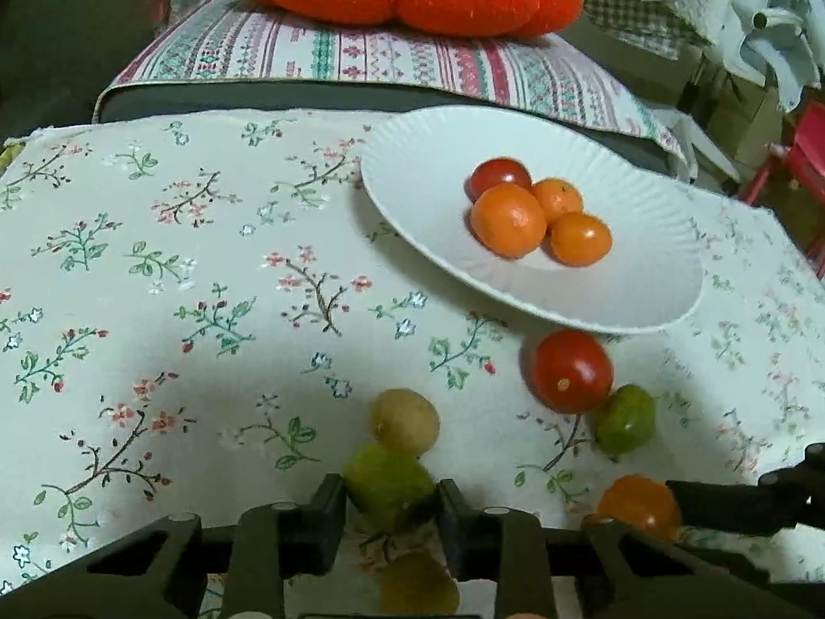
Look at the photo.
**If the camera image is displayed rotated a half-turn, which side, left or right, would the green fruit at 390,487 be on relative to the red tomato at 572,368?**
right

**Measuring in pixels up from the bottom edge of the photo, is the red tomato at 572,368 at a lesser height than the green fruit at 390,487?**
no

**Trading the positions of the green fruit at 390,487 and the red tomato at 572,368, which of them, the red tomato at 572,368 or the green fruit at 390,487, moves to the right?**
the green fruit

